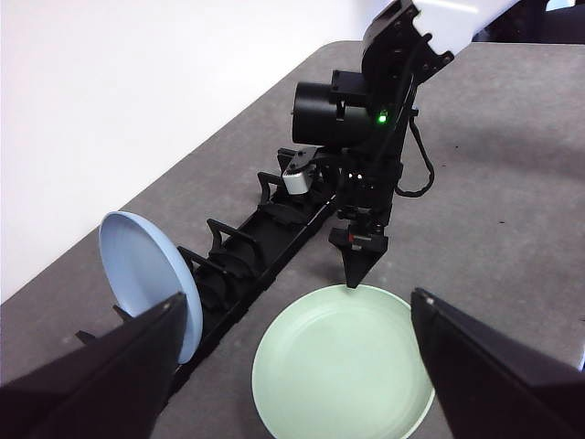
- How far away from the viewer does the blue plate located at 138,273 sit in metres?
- 0.543 m.
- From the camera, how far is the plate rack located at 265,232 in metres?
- 0.657 m.
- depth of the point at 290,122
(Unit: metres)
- 0.900 m.
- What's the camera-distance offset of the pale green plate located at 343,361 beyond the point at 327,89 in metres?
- 0.074 m.
